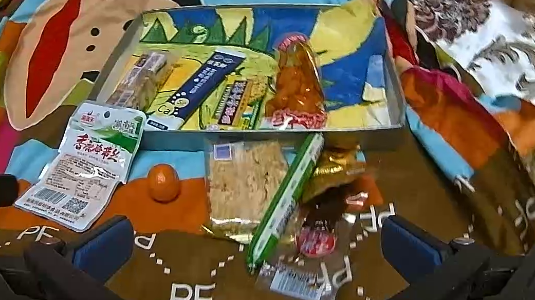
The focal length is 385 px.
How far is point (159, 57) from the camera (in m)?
0.482
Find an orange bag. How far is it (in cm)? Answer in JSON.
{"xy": [297, 85], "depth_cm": 41.2}
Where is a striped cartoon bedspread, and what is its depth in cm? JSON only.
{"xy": [58, 40], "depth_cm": 53.1}
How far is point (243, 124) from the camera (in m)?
0.408
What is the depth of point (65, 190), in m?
0.350
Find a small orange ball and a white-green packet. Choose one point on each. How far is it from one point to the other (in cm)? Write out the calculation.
Small orange ball: pixel (163, 181), depth: about 34.0 cm
White-green packet: pixel (88, 165), depth: about 37.3 cm
Gap across the image: about 9.1 cm
Depth gap = 37.3 - 34.0 = 3.3 cm
Distance = sqrt(gap across the image^2 + depth gap^2) = sqrt(9.1^2 + 3.3^2) = 9.7 cm
